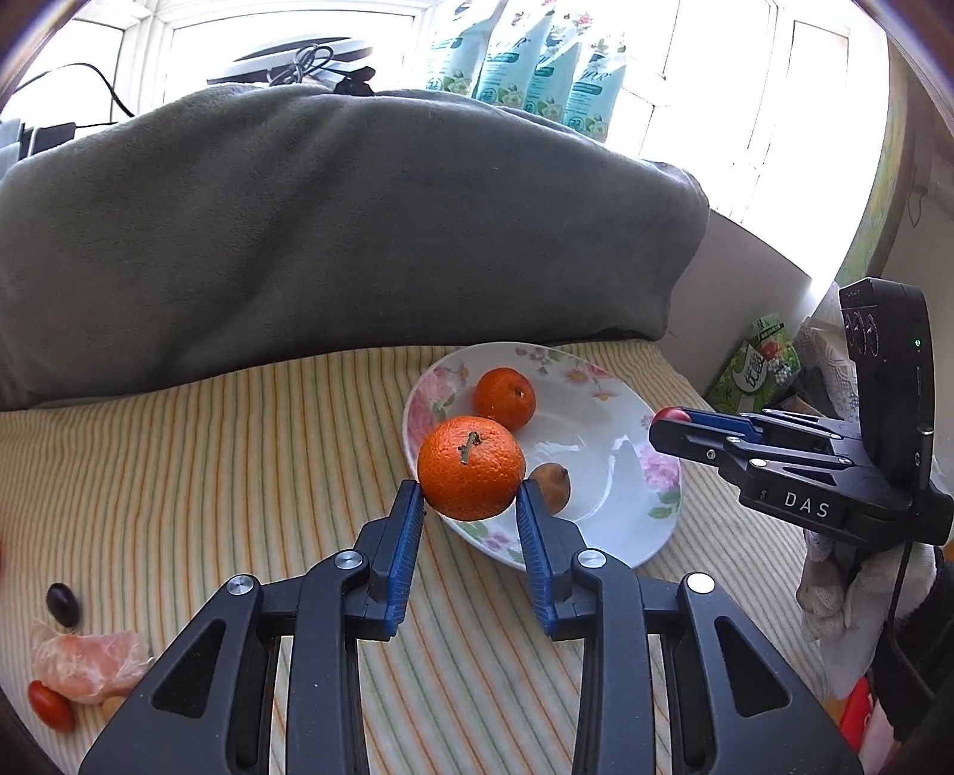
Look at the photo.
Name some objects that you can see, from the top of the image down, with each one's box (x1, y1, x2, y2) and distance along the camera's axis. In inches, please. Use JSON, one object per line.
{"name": "gray blanket", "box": [0, 86, 708, 410], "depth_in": 5.9}
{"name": "green snack package", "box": [705, 314, 801, 414], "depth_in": 20.0}
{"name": "white floral plate", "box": [402, 343, 681, 569], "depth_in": 8.0}
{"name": "red cherry tomato", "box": [652, 407, 691, 422], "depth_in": 7.0}

